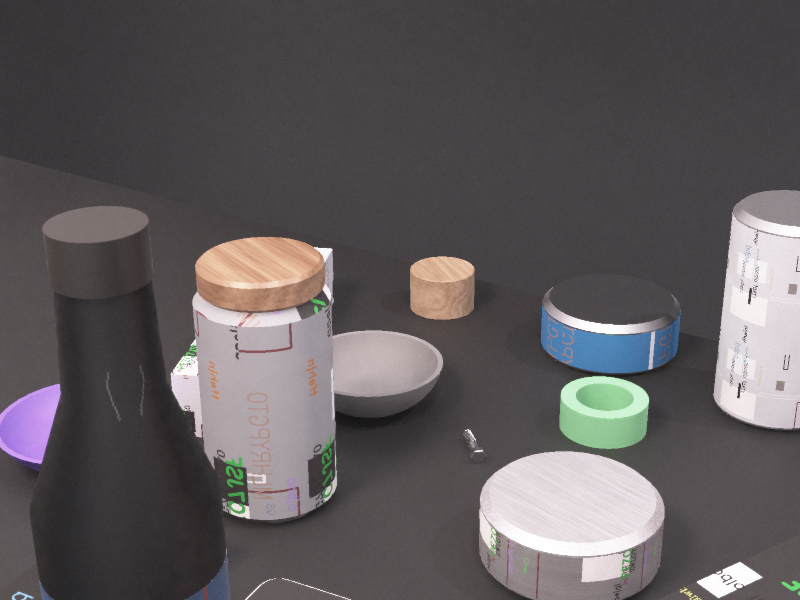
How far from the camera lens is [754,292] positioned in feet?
2.247

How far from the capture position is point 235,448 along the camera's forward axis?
0.615 metres

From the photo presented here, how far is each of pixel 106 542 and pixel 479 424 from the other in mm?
368

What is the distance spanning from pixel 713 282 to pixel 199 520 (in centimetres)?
82.2

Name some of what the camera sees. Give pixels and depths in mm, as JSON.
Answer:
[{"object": "cylinder", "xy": [442, 288], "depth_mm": 840}, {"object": "jar", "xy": [266, 376], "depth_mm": 596}]

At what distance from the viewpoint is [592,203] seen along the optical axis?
1.181 meters

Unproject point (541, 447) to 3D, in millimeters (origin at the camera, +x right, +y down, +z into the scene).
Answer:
(77, 81, 700)

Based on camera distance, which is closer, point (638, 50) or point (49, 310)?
point (49, 310)

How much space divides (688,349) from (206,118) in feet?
2.545

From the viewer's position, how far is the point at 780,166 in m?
1.064

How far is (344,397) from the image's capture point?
70.4cm

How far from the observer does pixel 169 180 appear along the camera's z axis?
150.1cm

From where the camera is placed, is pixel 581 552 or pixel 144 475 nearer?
pixel 144 475

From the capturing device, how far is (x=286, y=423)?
23.96 inches

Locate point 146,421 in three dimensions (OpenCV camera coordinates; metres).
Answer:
(-0.075, 0.036, 0.381)

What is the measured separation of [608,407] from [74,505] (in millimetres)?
413

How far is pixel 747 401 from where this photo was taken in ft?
2.328

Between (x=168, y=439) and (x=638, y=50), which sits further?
(x=638, y=50)
